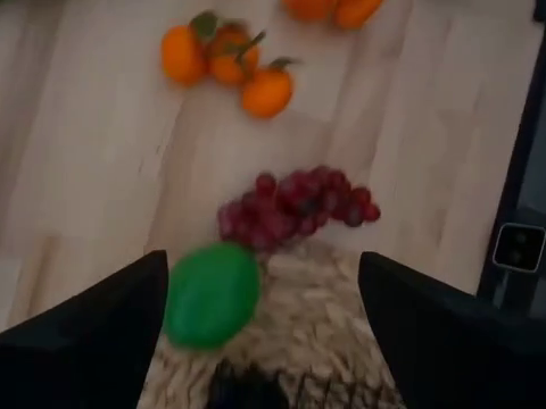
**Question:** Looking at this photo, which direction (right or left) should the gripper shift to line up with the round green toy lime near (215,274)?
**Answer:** Left

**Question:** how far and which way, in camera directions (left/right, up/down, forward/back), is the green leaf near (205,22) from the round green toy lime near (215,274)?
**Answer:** Left: 0.009 m, up: 0.191 m, forward: 0.024 m

